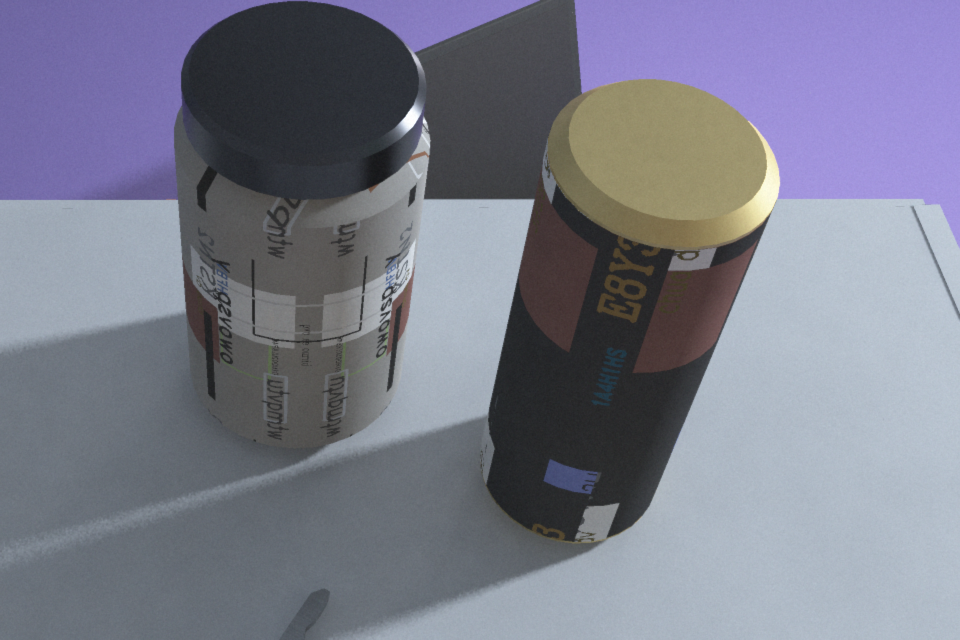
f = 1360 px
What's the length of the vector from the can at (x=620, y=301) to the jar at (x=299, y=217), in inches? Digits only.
3.1
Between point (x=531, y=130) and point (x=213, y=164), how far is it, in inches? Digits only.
36.9
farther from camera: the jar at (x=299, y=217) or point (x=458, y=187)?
point (x=458, y=187)
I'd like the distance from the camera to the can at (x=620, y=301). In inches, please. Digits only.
12.0
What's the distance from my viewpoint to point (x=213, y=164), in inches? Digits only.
12.6
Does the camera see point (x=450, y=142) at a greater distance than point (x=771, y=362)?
Yes.
